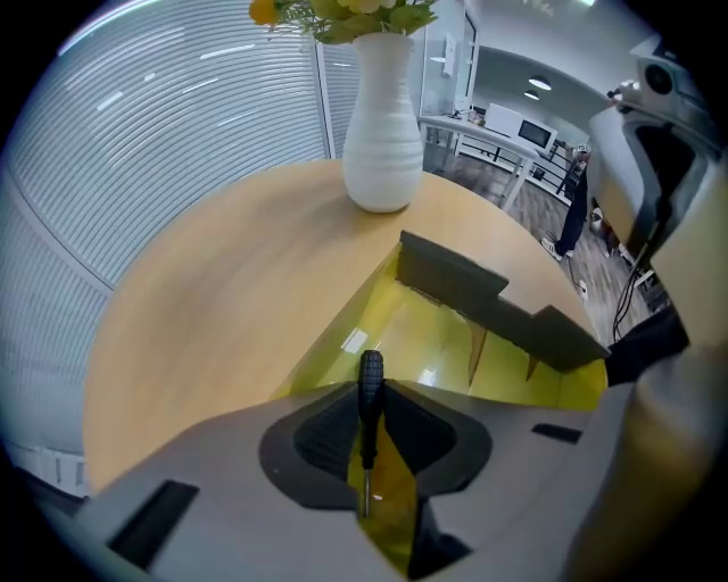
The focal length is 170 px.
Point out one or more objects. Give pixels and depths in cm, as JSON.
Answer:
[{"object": "dark card insert", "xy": [489, 301], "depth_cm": 11.3}, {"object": "small screwdriver", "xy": [370, 392], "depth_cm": 11.1}]

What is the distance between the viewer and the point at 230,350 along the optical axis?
0.438ft

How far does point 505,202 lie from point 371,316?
1799 mm

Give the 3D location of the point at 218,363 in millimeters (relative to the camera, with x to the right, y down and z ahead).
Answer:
(-141, 68, 126)

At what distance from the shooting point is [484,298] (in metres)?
0.11

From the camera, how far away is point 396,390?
9.7 centimetres

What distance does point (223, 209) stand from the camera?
291 mm

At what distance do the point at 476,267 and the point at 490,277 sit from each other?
1.2cm

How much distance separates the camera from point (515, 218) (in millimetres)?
1404

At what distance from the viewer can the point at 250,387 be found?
0.383 ft

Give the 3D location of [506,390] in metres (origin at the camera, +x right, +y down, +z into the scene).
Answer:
(0.110, 0.078, 0.101)

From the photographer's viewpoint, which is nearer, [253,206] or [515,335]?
[515,335]

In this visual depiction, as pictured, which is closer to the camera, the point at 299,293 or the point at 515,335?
the point at 515,335

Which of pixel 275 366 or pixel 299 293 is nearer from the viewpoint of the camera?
pixel 275 366

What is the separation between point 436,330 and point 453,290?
0.04 m

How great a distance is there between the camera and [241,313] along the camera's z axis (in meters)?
0.15

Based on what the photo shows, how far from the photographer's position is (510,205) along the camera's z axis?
3.754 feet

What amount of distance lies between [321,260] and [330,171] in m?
0.29
